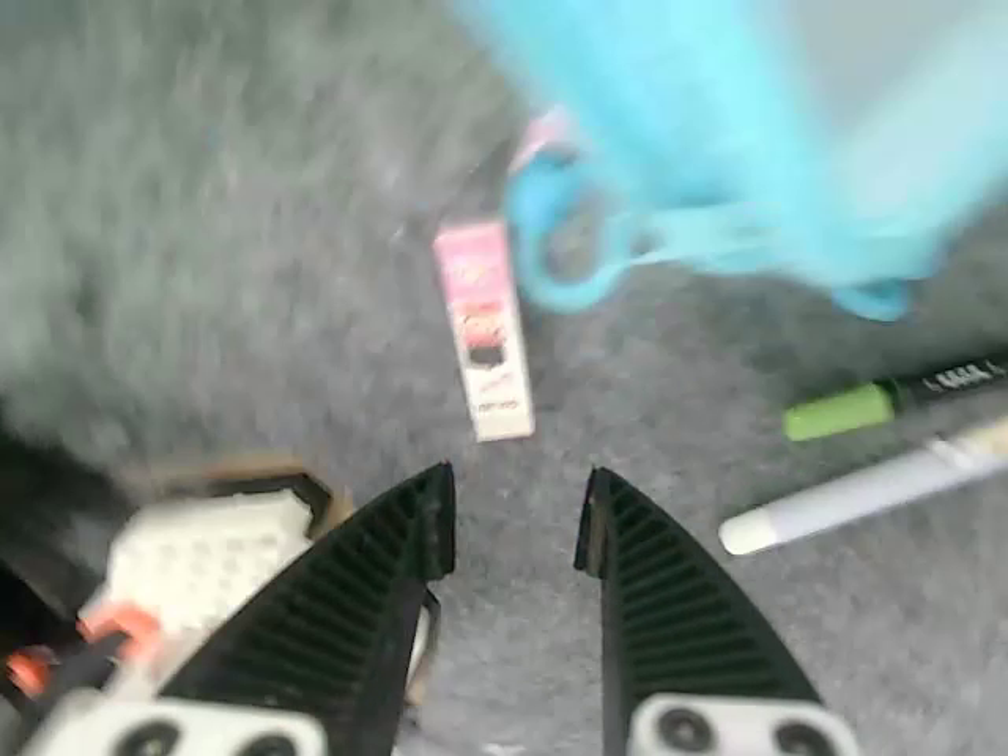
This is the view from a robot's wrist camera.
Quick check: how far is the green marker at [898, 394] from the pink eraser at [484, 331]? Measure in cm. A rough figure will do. That's roughly 11 cm.
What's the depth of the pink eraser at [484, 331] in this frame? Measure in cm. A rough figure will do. The camera is 18 cm from the pink eraser at [484, 331].
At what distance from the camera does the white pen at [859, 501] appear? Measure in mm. 201 mm, roughly.
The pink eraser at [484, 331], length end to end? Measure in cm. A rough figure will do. Best guess, 6 cm.
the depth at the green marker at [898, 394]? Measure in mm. About 188 mm from the camera.
